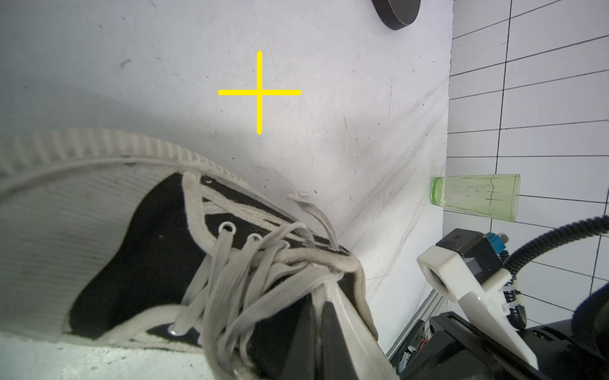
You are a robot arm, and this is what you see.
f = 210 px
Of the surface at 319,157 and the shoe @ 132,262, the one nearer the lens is the shoe @ 132,262.
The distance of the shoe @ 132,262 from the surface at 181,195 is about 4 cm.
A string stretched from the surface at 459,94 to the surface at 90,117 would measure 67 cm.
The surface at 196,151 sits 15 cm from the camera.
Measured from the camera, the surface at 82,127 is 11 cm away.
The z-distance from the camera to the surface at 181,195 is 11 cm.
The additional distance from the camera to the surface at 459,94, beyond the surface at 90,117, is 42 cm.
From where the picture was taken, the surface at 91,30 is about 11 cm away.
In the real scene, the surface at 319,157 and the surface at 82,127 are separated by 17 cm, point to point.
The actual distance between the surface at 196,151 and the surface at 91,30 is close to 7 cm.
